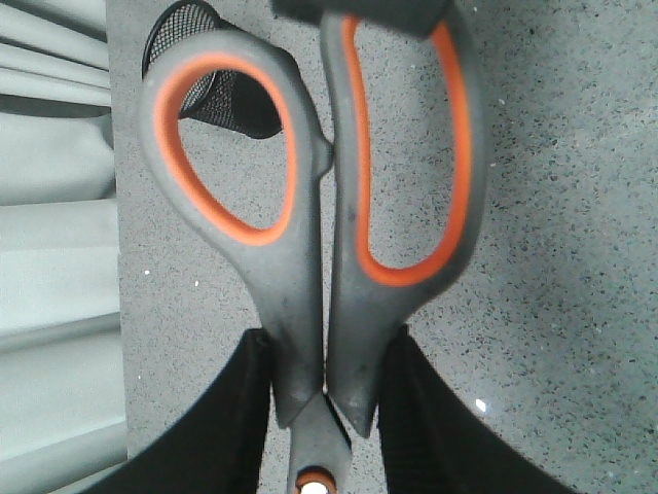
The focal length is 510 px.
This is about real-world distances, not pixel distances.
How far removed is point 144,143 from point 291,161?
0.03 metres

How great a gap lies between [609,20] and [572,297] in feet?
0.54

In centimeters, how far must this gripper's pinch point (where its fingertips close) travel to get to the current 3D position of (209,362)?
38.2

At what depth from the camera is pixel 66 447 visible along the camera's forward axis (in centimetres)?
48.6

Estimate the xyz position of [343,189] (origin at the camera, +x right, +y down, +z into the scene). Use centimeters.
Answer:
(0.3, -0.7, 10.2)

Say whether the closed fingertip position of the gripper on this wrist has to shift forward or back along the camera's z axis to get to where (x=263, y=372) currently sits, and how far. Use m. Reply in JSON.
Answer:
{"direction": "back", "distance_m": 0.023}

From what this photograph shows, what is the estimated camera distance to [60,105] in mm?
564

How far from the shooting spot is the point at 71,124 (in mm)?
568

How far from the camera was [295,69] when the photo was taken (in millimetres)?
100

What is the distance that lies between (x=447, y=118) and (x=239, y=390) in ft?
1.00

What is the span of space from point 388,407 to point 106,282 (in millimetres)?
512

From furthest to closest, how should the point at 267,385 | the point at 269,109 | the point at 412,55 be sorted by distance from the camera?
the point at 269,109 → the point at 412,55 → the point at 267,385

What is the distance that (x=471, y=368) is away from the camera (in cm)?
33.4

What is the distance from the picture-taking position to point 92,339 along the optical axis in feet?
1.76

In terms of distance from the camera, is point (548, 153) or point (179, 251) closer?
point (548, 153)

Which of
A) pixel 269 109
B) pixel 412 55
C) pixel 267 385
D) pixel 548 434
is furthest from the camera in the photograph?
pixel 269 109

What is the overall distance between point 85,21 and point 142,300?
13.13 inches

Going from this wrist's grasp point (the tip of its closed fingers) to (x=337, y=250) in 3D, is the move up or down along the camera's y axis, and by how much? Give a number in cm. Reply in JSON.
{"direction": "up", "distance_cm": 2.8}

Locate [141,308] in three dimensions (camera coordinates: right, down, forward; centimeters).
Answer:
(-19.5, 8.5, 52.8)

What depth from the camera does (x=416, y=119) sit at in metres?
0.37

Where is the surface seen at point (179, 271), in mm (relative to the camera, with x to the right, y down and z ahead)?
(-148, 44, 500)

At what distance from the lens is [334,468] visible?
0.369 ft

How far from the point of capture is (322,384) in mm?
111

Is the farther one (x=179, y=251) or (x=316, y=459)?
(x=179, y=251)

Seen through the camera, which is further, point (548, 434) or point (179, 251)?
point (179, 251)

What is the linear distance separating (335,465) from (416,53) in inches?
12.68

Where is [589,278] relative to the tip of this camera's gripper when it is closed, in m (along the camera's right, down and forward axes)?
(0.152, -0.003, 0.182)
